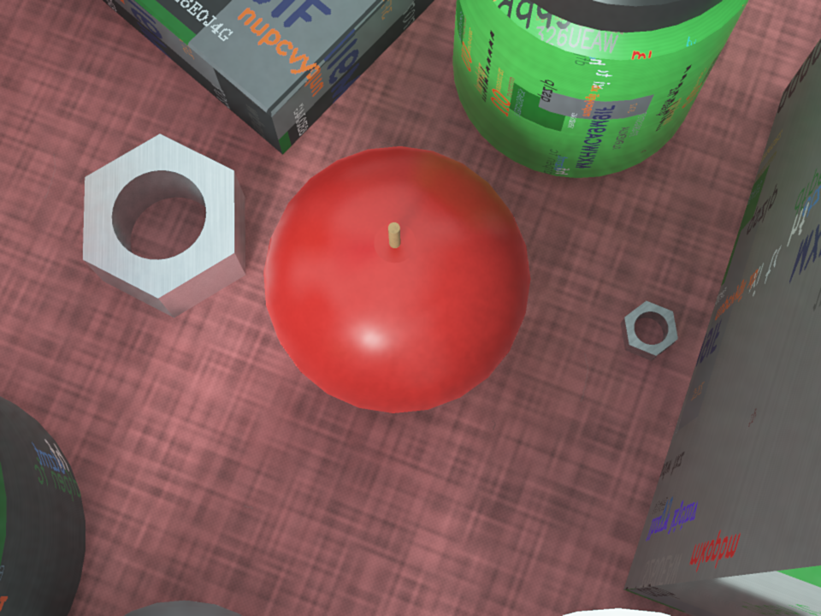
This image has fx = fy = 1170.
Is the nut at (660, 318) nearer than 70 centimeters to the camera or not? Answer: yes
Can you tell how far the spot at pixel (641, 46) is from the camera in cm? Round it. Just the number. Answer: 25
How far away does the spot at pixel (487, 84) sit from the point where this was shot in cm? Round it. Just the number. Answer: 29
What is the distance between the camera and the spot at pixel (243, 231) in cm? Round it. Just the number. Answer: 32
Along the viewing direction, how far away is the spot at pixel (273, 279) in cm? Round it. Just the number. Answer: 27
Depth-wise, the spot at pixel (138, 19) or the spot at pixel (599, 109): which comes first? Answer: spot at pixel (599, 109)
